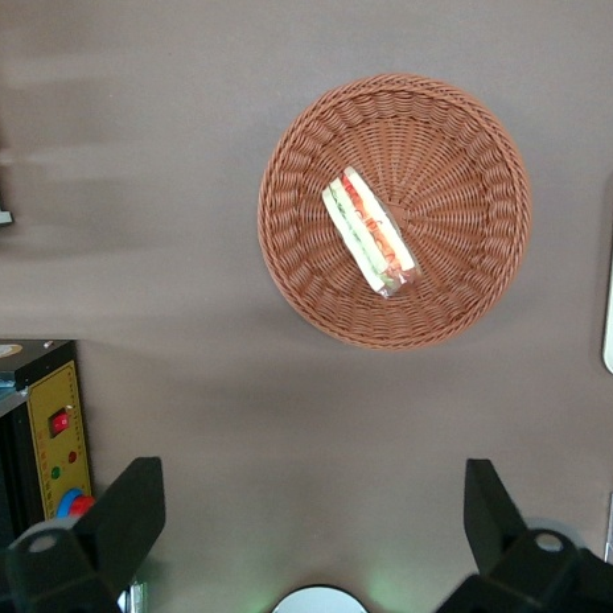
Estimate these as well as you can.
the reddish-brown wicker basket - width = 29 centimeters.
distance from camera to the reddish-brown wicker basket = 57 centimeters.
